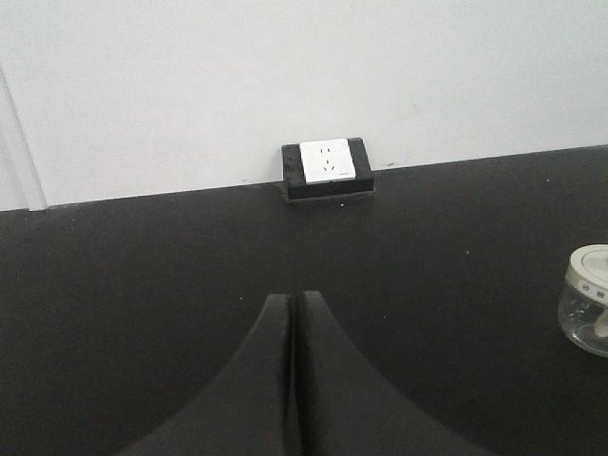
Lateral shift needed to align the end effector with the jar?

right 26.1 cm

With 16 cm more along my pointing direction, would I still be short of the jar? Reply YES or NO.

YES

